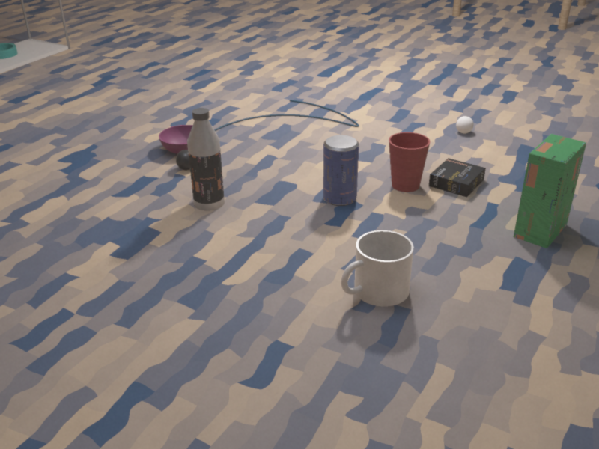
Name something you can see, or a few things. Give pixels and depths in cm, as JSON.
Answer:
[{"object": "can", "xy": [341, 170], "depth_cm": 122.2}, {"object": "mug", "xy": [381, 275], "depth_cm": 97.6}]

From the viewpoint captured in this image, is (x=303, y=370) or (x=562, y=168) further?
(x=562, y=168)

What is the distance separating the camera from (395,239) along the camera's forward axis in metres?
1.034

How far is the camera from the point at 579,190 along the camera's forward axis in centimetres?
131.0

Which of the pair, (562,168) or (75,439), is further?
(562,168)

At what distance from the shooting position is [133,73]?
1.937 m

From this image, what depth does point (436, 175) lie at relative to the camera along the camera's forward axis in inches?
51.56

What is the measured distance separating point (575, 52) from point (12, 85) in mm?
1695

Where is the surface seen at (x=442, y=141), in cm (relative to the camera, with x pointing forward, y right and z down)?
(151.1, 32.7, -19.0)

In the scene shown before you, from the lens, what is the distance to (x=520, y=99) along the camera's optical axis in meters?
1.728

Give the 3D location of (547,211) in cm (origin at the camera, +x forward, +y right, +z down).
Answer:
(110.4, 41.6, -2.2)

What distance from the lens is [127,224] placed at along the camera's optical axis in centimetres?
121.9

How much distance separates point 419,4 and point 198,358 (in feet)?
6.851

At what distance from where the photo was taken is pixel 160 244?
3.804 ft

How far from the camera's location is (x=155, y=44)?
218.5 centimetres

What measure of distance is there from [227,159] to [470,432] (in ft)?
2.756

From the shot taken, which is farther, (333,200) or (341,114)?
(341,114)

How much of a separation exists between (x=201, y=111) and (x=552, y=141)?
612 millimetres
